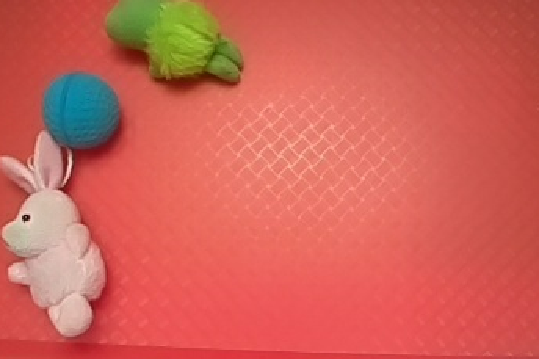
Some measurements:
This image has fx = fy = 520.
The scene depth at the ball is 0.293 metres.
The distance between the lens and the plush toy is 0.297 metres.
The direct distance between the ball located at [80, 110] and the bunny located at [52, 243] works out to 0.077 metres.
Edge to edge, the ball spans 0.043 metres.
